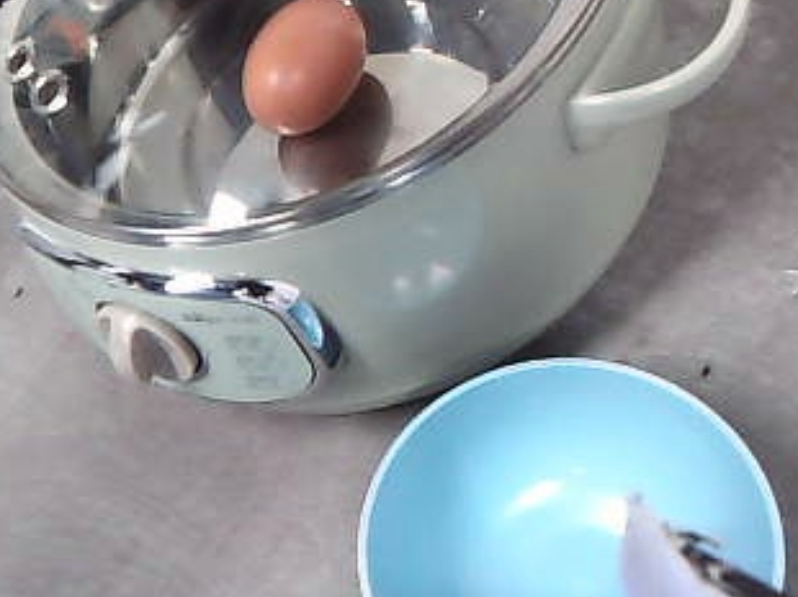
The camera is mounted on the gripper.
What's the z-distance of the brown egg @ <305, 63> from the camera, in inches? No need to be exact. About 17 in.
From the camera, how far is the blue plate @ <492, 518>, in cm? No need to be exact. The depth is 39 cm.
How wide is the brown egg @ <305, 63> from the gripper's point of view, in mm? It measures about 42 mm.
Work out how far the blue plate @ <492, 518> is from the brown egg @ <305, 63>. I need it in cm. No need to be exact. I get 18 cm.
